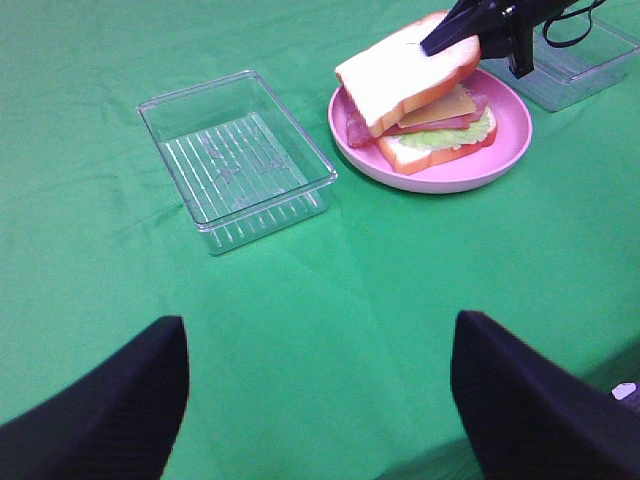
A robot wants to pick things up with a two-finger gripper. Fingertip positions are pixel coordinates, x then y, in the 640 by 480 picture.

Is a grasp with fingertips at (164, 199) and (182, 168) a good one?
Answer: No

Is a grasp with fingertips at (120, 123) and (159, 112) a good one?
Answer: No

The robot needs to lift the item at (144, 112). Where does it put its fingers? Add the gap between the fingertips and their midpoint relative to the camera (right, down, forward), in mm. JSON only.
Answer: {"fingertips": [[264, 144], [308, 124]], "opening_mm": 56, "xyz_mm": [-33, -88, 522]}

